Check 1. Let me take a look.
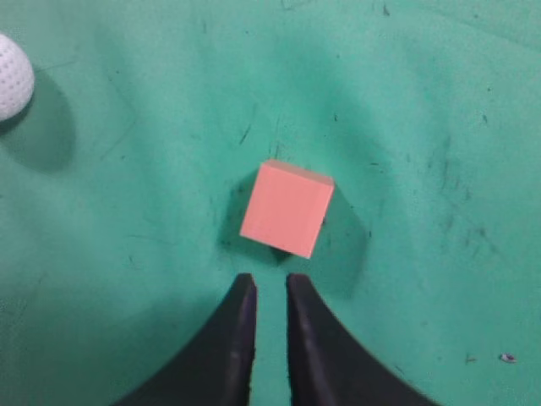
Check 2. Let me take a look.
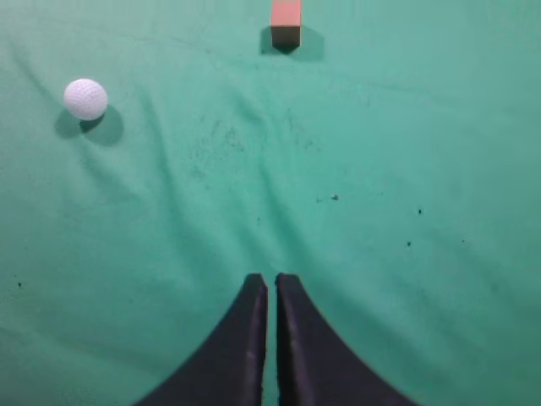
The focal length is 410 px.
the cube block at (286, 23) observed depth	42.3 cm
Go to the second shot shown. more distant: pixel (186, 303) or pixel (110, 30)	pixel (110, 30)
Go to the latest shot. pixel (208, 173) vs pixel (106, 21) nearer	pixel (208, 173)
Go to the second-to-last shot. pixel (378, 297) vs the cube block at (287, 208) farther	pixel (378, 297)
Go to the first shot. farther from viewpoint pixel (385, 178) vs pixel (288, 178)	pixel (385, 178)
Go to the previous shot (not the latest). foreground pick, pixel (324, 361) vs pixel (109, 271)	pixel (324, 361)
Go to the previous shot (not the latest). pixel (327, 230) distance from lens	19.7 cm
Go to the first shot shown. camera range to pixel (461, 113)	18.4 cm
